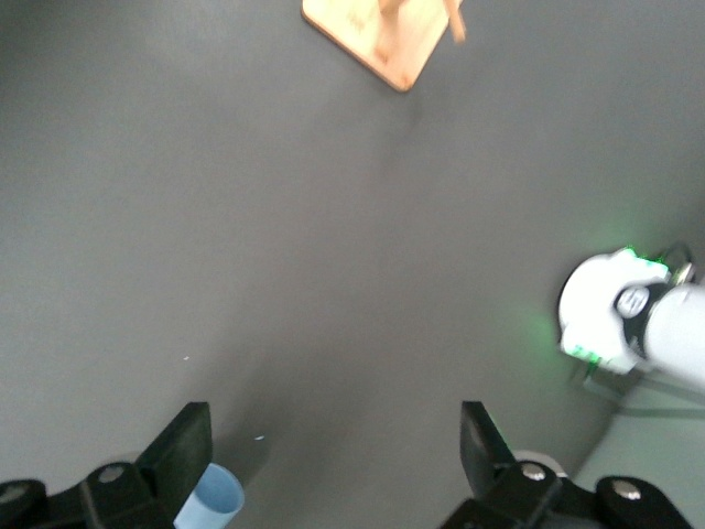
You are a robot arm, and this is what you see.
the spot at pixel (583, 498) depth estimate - 4.0 inches
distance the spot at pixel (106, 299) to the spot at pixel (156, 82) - 9.9 inches
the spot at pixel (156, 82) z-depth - 18.3 inches
